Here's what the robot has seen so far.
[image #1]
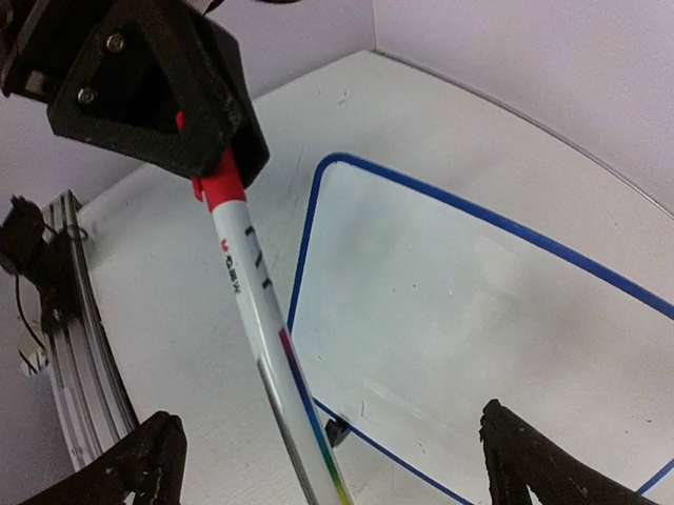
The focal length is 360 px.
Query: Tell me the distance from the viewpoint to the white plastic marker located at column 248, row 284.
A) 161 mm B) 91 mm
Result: B) 91 mm
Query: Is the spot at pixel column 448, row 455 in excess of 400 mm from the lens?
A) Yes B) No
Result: B) No
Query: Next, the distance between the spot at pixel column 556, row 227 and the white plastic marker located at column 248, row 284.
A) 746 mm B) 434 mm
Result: B) 434 mm
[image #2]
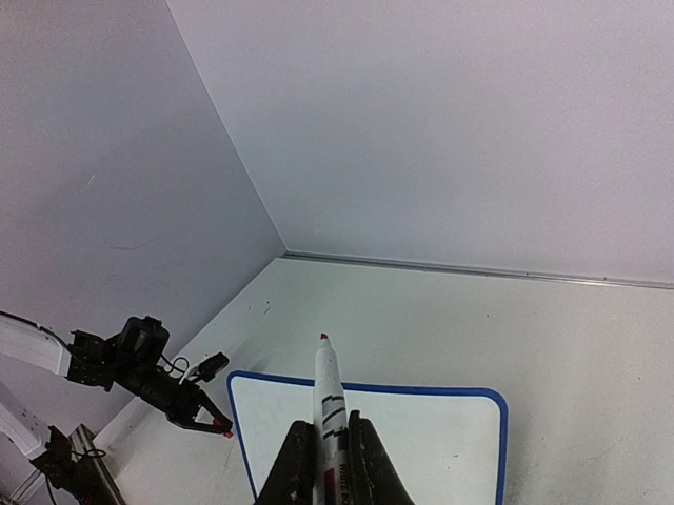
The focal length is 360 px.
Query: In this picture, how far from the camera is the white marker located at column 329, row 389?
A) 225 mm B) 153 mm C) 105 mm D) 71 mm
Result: C) 105 mm
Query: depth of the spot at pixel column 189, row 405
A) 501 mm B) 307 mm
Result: A) 501 mm
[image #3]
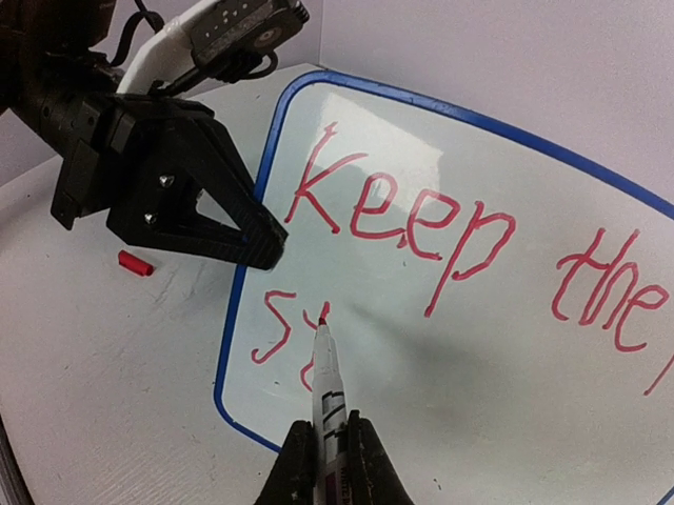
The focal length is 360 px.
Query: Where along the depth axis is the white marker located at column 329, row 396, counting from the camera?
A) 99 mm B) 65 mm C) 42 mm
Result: A) 99 mm
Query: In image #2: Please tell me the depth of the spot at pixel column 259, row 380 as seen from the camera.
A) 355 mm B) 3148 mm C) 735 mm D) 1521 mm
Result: A) 355 mm
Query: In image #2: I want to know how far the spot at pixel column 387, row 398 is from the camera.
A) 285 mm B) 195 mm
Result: A) 285 mm
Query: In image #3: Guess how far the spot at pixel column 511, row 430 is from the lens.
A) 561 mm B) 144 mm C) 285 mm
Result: B) 144 mm
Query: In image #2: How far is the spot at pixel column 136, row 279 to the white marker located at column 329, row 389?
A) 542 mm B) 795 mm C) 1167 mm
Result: B) 795 mm
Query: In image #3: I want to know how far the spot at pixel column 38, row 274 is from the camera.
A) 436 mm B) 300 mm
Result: B) 300 mm
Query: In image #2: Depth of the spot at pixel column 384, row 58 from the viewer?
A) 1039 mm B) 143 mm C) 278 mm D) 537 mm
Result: D) 537 mm
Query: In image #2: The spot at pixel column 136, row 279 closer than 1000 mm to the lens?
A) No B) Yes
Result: B) Yes
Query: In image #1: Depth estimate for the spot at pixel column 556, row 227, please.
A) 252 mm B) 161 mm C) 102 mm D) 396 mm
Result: D) 396 mm
